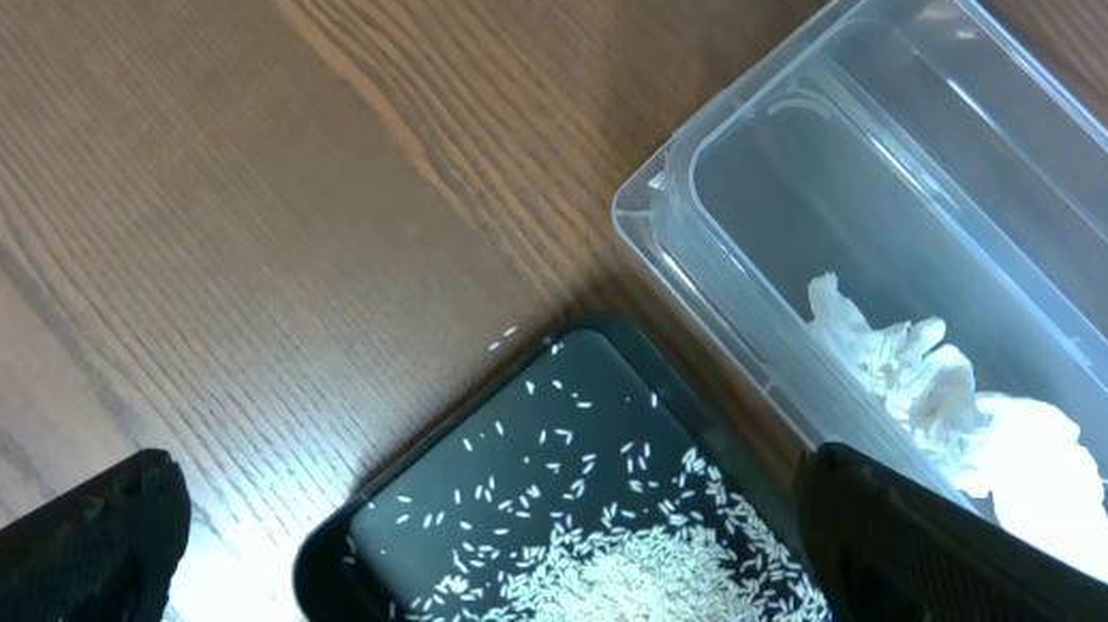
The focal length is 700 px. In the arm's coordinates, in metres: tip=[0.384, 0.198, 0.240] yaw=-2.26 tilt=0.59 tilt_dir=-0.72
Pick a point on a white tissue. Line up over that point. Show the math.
White tissue: pixel (997, 439)
Spot straight below the gripper: (472, 372)
Gap right in the image ≈ 0.227 m
Gap up in the image ≈ -0.024 m
Image right, in the arm's axes = (cos(yaw), sin(yaw)) = (cos(-2.26), sin(-2.26)) = (-0.636, -0.772)
Image up, in the arm's axes = (-sin(yaw), cos(yaw)) = (0.772, -0.636)
Move = gap right * image right + gap up * image up = 0.227 * (-0.636, -0.772) + (-0.024) * (0.772, -0.636) = (-0.163, -0.160) m
Goal = tip + move = (0.384, 0.198) + (-0.163, -0.160) = (0.221, 0.038) m
Length of the move = sqrt((-0.163)^2 + (-0.160)^2) = 0.228 m
Lined up before moving (within 0.02 m)? 0.228 >= 0.02, so no
